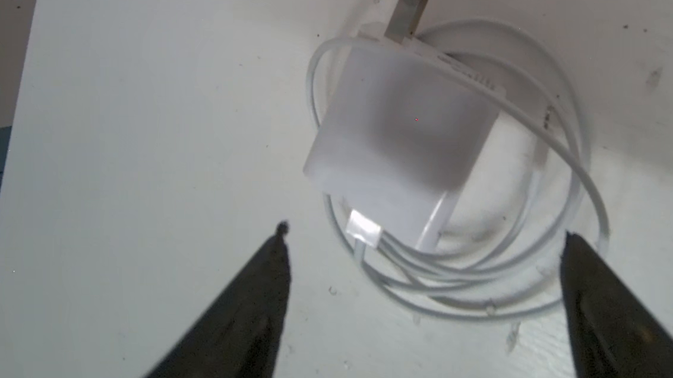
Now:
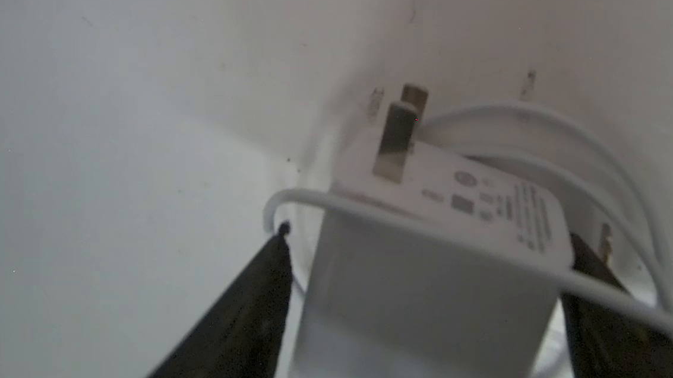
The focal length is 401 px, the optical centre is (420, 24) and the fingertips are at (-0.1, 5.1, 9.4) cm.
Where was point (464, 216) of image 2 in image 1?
[441, 62]
